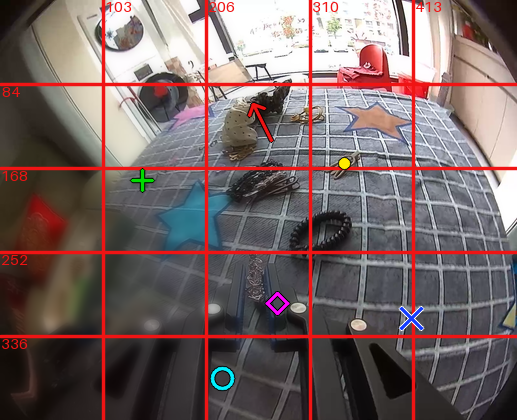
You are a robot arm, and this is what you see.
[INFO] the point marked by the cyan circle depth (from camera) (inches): 5.2
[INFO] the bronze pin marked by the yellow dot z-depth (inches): 8.9
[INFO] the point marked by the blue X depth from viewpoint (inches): 4.4
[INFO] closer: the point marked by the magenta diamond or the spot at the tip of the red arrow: point marked by the magenta diamond
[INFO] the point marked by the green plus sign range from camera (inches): 14.3
